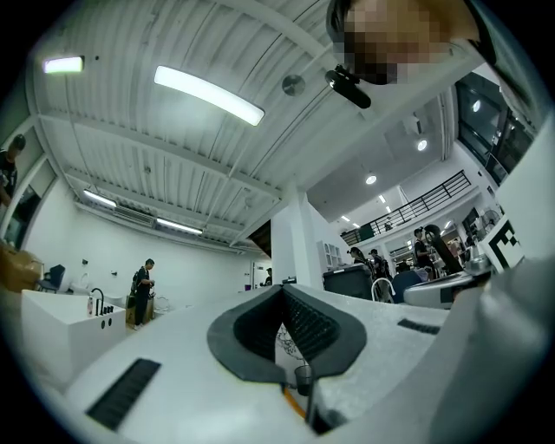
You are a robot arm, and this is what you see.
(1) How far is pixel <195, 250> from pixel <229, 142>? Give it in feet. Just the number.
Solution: 12.5
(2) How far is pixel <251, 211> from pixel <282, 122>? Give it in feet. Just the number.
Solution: 6.8
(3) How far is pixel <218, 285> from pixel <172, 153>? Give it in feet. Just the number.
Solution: 13.3
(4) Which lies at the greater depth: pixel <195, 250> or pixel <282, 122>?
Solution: pixel <195, 250>
